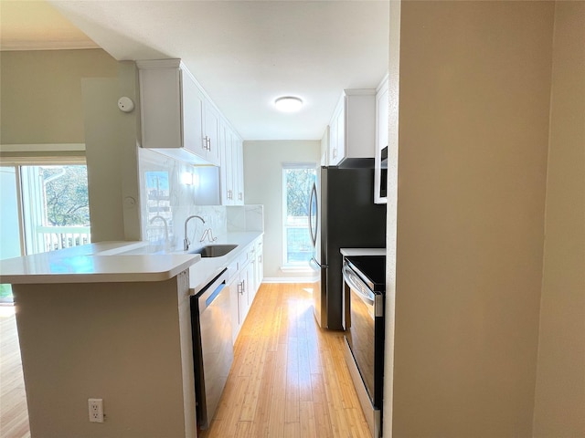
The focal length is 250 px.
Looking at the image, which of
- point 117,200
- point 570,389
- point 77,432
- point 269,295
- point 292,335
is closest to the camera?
point 570,389

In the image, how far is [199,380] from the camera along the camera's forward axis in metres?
1.36

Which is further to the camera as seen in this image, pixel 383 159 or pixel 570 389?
pixel 383 159

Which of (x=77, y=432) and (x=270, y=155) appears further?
(x=270, y=155)

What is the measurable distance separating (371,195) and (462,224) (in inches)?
57.4

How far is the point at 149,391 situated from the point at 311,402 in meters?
1.04

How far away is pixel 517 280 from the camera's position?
3.62 feet

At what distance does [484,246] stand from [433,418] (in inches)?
32.2

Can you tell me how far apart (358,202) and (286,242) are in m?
2.05

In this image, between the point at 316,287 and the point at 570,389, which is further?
the point at 316,287

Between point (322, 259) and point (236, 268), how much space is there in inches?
34.4

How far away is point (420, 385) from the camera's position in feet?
3.75

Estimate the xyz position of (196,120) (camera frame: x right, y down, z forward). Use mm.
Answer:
(-803, -818, 2098)

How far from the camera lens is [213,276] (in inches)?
62.4

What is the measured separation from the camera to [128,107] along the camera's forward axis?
5.89 feet

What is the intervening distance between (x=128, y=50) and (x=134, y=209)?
3.51 feet

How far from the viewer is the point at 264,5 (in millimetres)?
1279

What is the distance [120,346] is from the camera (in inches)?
46.4

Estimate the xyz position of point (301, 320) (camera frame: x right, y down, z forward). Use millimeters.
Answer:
(101, 1183, 2922)

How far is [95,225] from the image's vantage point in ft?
6.43

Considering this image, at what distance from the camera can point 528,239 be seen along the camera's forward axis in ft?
3.56

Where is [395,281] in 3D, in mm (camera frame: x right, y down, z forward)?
(454, 276, 1111)

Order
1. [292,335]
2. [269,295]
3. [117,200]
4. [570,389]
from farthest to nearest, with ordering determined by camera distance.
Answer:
[269,295], [292,335], [117,200], [570,389]
